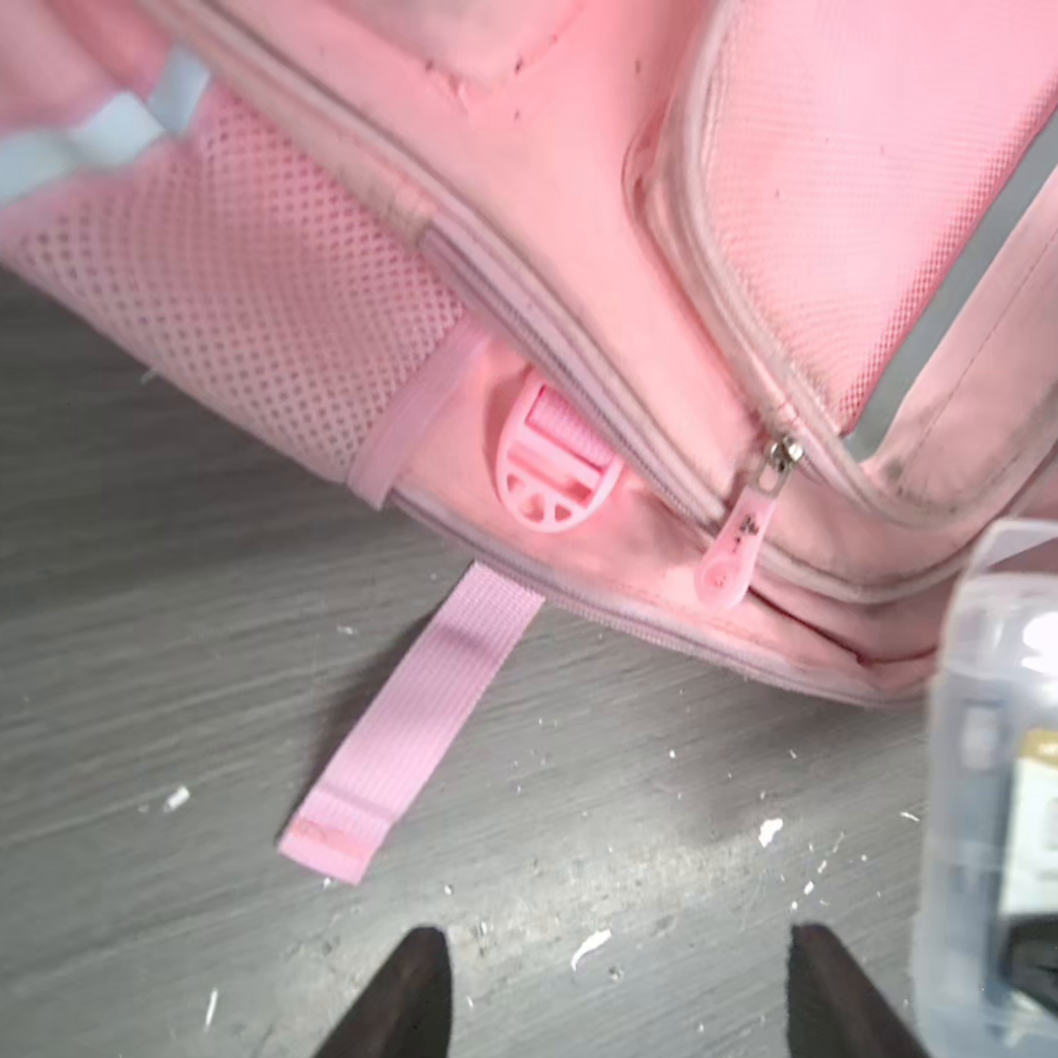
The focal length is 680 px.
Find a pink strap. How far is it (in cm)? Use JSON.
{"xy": [381, 768], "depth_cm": 19.7}
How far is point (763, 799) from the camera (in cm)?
25.2
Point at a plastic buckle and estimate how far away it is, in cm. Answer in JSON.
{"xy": [557, 467], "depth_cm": 18.9}
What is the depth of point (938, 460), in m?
0.190
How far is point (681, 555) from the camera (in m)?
0.195
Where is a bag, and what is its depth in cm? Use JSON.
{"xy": [713, 293], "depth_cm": 14.8}
